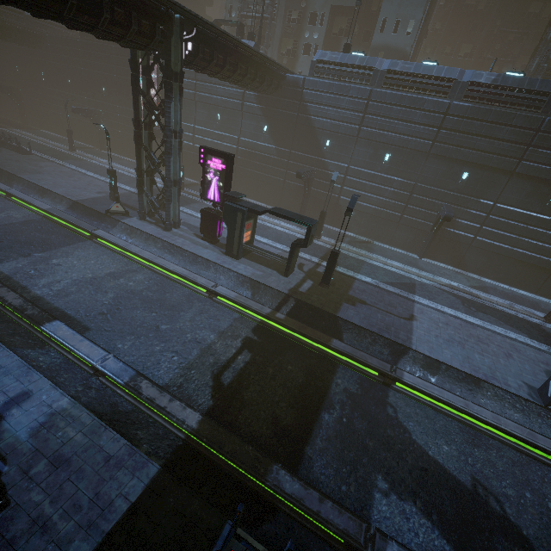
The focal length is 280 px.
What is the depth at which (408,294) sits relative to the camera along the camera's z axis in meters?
18.4

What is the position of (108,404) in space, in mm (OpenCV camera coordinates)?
(-5622, 4343, 9297)

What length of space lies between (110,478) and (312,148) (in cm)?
2702

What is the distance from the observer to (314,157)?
1036 inches

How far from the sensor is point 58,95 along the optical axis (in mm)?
38281

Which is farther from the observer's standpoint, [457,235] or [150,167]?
[457,235]

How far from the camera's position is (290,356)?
514 inches

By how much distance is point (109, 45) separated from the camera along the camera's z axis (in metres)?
31.7

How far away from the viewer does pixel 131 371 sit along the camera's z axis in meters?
9.95

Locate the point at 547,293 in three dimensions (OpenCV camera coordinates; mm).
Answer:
(22107, 1436, 22422)

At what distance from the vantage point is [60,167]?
27.9 metres

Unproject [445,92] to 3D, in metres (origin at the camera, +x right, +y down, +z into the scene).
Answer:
(12.94, -13.92, 20.97)

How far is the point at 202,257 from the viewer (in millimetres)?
17562

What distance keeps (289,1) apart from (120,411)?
1840 inches

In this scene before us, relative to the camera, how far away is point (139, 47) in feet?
46.1

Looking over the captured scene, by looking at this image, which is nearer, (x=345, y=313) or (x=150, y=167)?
(x=345, y=313)

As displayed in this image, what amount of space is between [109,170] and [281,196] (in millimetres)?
15912

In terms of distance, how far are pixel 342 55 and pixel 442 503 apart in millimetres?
29486

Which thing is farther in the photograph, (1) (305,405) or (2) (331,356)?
(2) (331,356)

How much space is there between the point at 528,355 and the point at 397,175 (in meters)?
16.2

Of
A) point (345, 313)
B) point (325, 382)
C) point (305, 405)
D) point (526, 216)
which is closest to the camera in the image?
point (305, 405)

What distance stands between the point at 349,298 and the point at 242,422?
9.61m

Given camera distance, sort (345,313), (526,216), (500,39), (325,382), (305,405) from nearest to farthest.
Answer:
1. (305,405)
2. (325,382)
3. (345,313)
4. (526,216)
5. (500,39)
